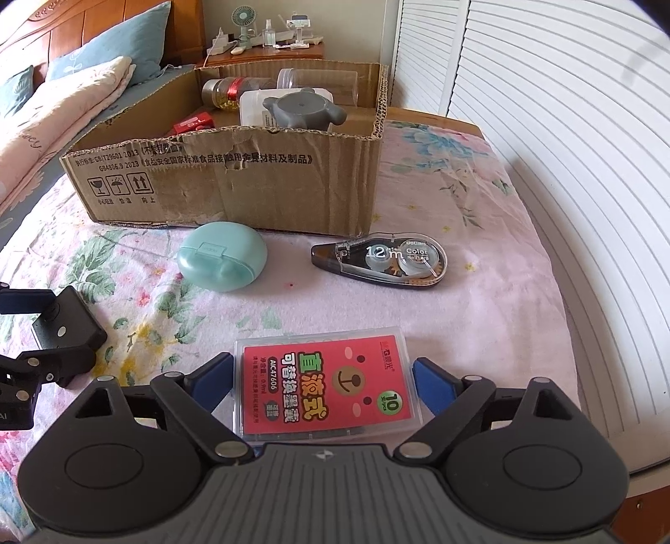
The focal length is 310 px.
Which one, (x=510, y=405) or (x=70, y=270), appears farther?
(x=70, y=270)

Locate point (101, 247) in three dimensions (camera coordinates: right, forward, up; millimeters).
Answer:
(-183, 209, 32)

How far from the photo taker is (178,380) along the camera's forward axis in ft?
0.307

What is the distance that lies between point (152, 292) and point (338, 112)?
0.529ft

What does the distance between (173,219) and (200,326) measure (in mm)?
94

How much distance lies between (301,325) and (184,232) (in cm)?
12.1

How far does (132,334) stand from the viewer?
16.4 centimetres

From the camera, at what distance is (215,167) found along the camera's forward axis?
0.172 meters

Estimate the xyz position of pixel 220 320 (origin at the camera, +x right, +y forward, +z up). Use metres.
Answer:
(-0.060, 0.174, -0.020)

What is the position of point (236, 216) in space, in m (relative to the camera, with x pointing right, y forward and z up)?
(-0.059, 0.202, 0.047)

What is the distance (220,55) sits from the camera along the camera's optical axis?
0.916 meters

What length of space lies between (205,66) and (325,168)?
108.1 cm

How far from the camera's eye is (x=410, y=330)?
171 millimetres

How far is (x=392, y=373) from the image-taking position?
0.132 m

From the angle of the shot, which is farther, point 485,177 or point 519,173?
point 519,173

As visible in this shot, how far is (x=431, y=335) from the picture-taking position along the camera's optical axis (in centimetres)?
16.8

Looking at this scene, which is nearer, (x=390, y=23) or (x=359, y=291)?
(x=359, y=291)

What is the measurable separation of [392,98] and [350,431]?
1489 millimetres

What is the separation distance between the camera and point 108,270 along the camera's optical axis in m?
0.196

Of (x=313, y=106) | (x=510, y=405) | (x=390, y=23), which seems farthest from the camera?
(x=390, y=23)

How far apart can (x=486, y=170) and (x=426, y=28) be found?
2.740ft

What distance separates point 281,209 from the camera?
7.59 inches

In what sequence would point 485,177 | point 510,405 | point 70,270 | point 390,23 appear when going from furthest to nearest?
point 390,23
point 485,177
point 70,270
point 510,405
